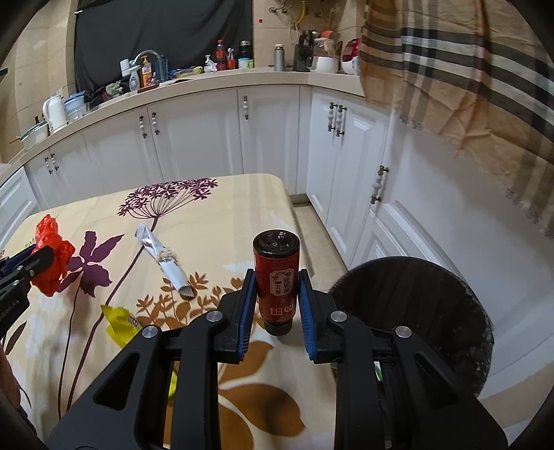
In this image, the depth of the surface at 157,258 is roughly 0.18 metres.
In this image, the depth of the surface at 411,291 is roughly 0.29 metres.
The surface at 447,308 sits 0.25 metres from the camera.
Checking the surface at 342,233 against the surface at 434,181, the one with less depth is the surface at 434,181.
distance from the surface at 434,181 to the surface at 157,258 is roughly 0.49 metres
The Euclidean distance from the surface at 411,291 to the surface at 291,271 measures 0.30 metres.
